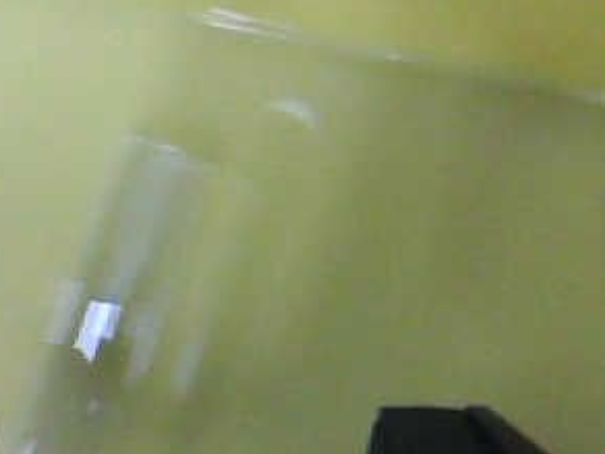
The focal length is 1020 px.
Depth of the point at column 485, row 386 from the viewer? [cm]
15.7 cm
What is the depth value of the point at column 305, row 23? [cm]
16.7 cm
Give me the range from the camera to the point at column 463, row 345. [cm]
15.9 cm
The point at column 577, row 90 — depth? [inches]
6.1 in
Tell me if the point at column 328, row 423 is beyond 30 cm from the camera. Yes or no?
No
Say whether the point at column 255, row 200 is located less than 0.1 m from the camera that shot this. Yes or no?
No
